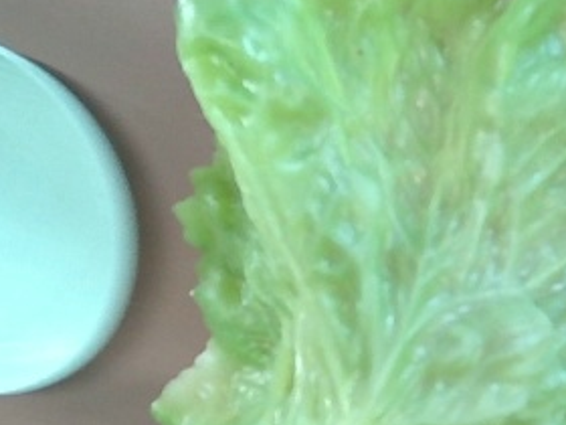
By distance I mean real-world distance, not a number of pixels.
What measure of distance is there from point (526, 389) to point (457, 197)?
0.118 feet

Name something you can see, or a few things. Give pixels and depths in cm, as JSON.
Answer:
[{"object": "ruffled green lettuce leaf", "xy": [439, 253], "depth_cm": 13.5}]

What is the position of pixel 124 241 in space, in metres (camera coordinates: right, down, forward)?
(-0.082, 0.016, 0.425)

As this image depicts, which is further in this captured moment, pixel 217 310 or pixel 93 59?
pixel 93 59

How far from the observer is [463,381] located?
13.3 cm

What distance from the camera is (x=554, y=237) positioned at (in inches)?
5.24

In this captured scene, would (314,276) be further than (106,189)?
No

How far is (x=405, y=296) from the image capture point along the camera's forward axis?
136 millimetres

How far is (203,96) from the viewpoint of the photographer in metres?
0.144

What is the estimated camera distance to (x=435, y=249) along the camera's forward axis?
5.33 inches

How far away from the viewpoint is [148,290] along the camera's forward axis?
0.451 m

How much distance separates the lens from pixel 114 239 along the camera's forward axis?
0.435 m

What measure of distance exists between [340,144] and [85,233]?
0.329 m

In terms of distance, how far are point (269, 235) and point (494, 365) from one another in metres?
0.046

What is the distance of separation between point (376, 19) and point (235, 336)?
0.210ft

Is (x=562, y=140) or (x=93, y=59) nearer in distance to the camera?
(x=562, y=140)

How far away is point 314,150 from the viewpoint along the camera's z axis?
0.453 feet

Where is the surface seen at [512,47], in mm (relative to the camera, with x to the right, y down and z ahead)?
(41, -29, 137)
